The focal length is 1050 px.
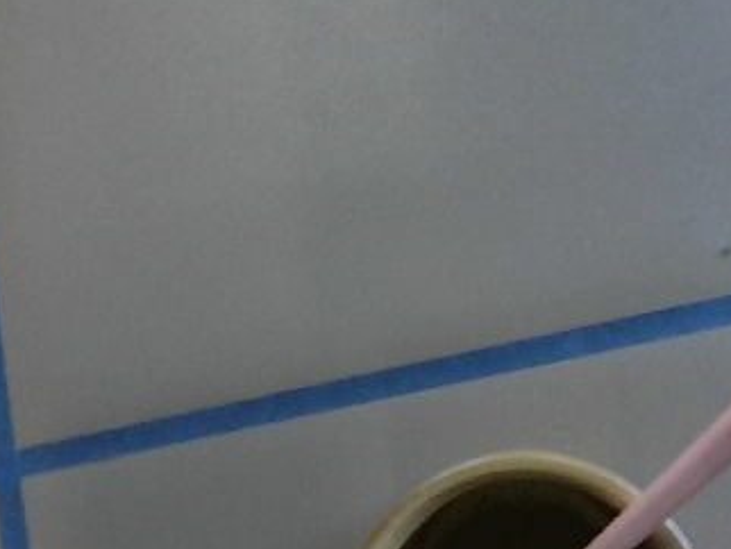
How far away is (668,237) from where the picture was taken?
360 millimetres

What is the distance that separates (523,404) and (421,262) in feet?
0.203

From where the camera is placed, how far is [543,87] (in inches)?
14.73

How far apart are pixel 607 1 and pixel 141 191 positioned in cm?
18.3

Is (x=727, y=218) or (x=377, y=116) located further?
(x=377, y=116)

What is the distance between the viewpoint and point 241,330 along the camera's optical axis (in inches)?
14.86

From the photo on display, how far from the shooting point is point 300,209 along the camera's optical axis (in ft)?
1.249

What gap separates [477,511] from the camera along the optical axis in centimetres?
34.8

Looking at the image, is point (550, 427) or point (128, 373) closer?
point (550, 427)

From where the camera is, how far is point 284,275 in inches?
14.88

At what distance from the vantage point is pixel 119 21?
1.314 ft

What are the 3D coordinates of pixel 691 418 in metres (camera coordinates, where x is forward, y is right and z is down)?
(0.350, 0.111, 0.049)

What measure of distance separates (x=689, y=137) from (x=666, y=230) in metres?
0.035

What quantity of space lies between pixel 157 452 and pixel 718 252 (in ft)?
0.683

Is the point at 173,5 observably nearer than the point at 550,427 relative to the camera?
No

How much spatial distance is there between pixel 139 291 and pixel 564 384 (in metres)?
0.155

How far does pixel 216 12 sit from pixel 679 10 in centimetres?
17.0

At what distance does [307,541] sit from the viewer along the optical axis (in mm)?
364

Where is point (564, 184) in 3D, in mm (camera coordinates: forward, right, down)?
(368, 70, -32)

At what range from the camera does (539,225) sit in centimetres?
36.7

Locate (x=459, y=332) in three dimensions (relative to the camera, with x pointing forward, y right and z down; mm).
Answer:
(366, 33, 20)
